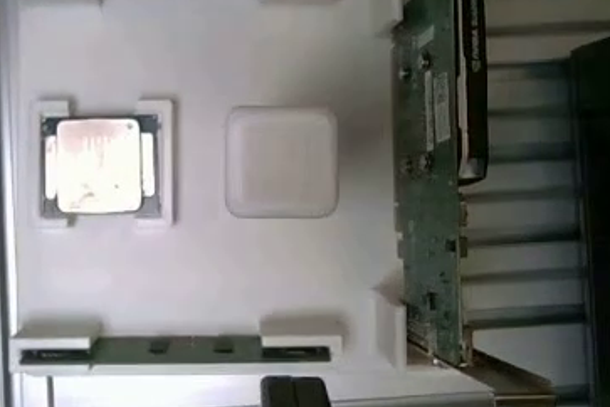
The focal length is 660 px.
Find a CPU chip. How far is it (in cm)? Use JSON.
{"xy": [99, 158], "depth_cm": 29.8}
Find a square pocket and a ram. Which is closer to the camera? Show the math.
Square pocket: pixel (281, 158), depth: about 16.9 cm
Ram: pixel (180, 352), depth: about 29.3 cm
Comparison: 16.9 < 29.3
Closer: square pocket
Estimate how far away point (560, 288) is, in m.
0.320
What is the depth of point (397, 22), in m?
0.285
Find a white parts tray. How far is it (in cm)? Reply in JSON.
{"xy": [194, 274], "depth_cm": 31.0}
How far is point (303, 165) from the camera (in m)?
0.169
